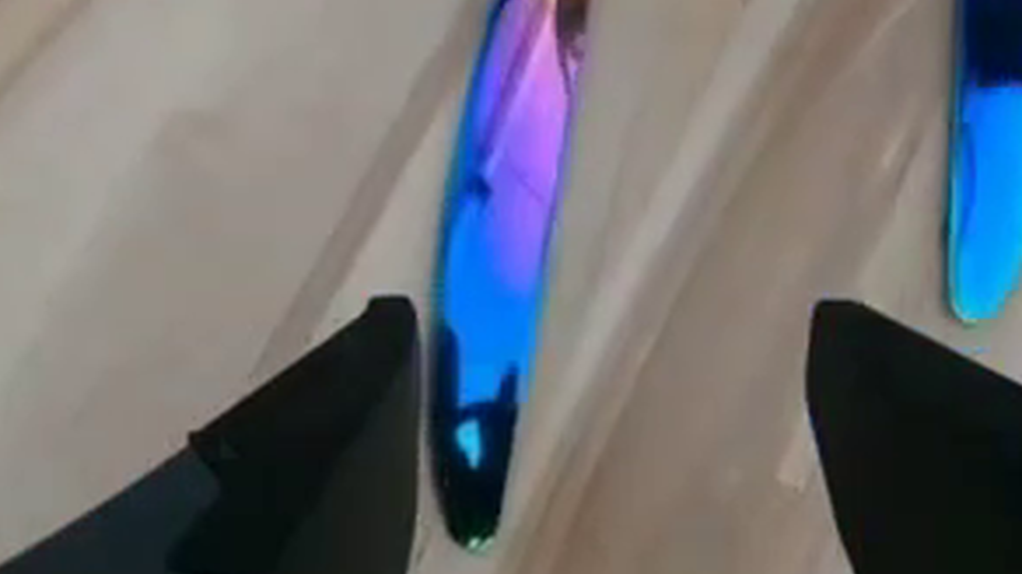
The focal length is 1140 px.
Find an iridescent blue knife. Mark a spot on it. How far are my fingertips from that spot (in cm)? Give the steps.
Where the fingertips would meet: at (614, 338), depth: about 10.9 cm
Iridescent blue knife: at (505, 187), depth: about 21.3 cm
Ahead = object depth - fingertip depth = 21.3 - 10.9 = 10.4 cm
Right of the fingertips: about -1.0 cm
Down from the fingertips: about -1.1 cm
Total distance = sqrt(ahead^2 + right^2 + down^2) = sqrt(10.4^2 + (-1.0)^2 + (-1.1)^2) = 10.5 cm
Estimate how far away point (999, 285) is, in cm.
22.3
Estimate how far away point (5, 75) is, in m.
0.208
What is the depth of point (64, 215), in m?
0.203
